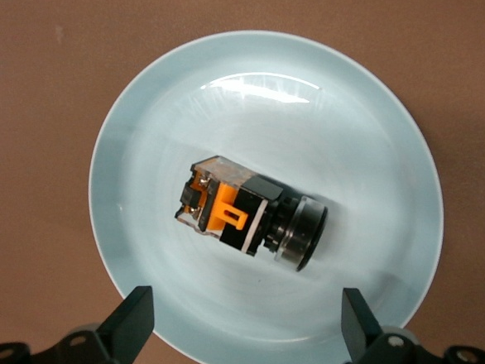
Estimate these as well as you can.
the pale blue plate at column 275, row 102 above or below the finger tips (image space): above
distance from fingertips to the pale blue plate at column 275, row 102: 4.2 in
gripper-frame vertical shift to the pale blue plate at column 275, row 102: 4.1 in up
